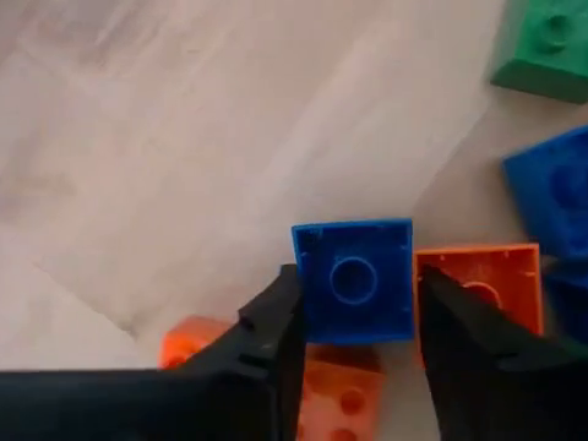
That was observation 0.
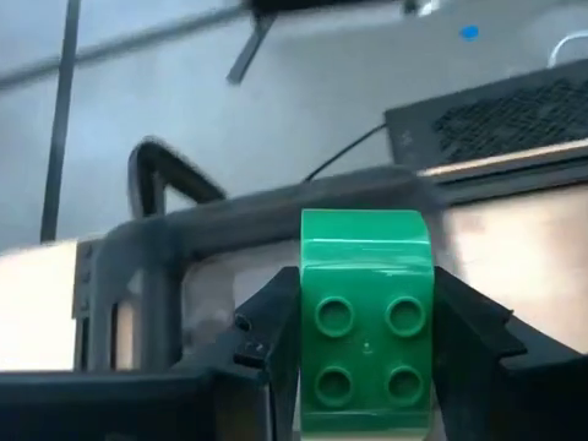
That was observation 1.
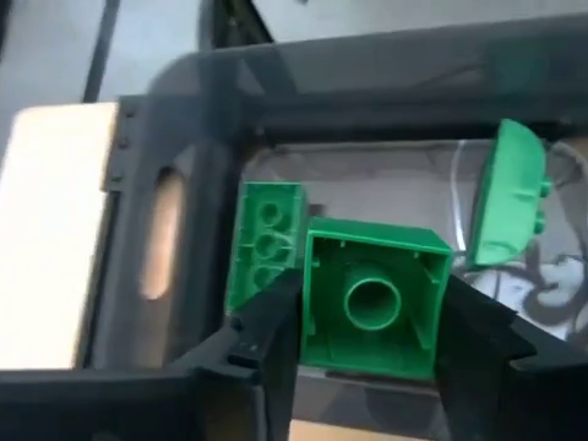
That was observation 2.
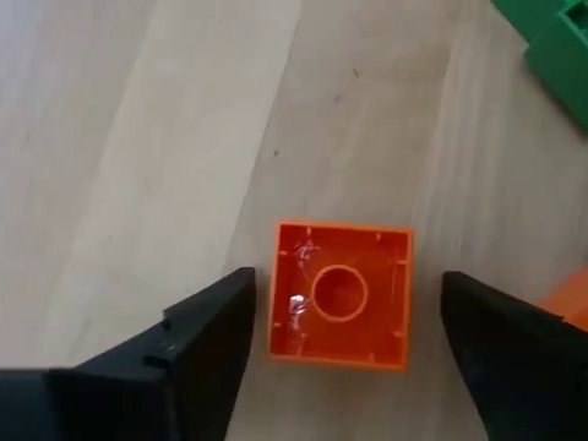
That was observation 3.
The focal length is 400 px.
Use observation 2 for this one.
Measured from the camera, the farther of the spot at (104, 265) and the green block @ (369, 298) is the spot at (104, 265).
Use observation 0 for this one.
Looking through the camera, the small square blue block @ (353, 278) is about 9.9 cm away.
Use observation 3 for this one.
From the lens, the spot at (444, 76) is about 10.6 cm away.
